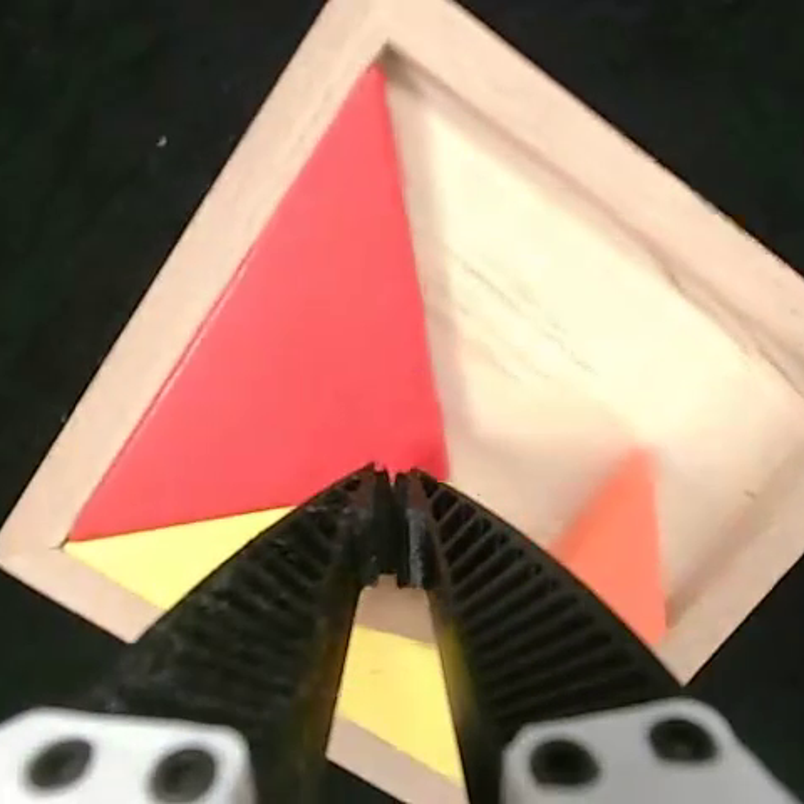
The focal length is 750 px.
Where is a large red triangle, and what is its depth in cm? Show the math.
Location: (292, 386)
Opposite edges: (220, 301), (442, 444)
Apparent span = √((442 − 220)² + (444 − 301)²) = 264 px
True span ≈ 4.5 cm
Depth = focal length × true span / apparent span = 750 × 4.5 / 264 = 12.8 cm
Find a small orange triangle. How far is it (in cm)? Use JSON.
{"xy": [618, 536], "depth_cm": 13.7}
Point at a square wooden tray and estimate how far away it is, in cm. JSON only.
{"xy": [213, 270], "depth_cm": 12.3}
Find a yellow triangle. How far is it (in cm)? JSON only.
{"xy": [168, 555], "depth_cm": 13.6}
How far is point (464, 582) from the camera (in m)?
0.101
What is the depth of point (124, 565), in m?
0.136
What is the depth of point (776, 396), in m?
0.136
